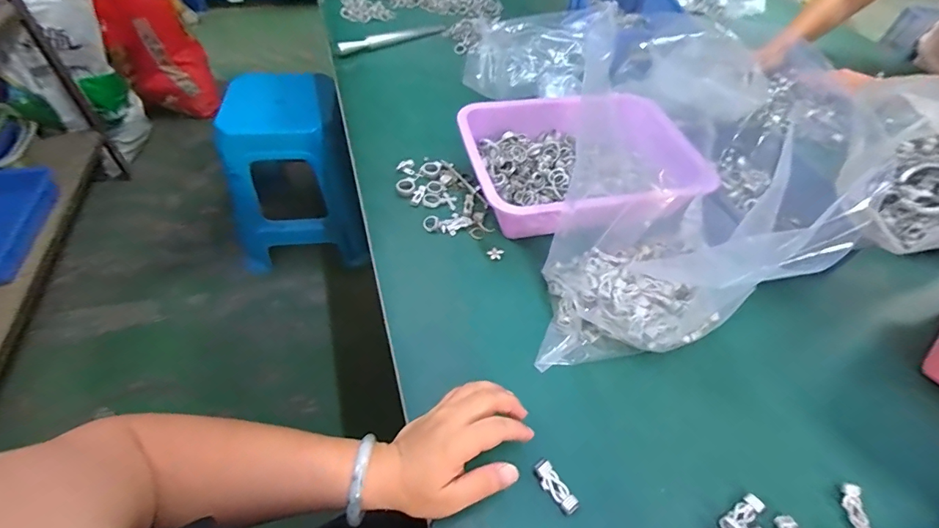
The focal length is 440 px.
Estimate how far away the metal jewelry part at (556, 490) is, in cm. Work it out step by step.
Edge pixels: (536, 463), (573, 513)
True size ≈ 5.4 cm
Apparent size = √((573 - 536)² + (513 - 463)²) = 62 px
Depth = focal length × true size / apparent size = 440 × 5.4 / 62 = 38.3 cm
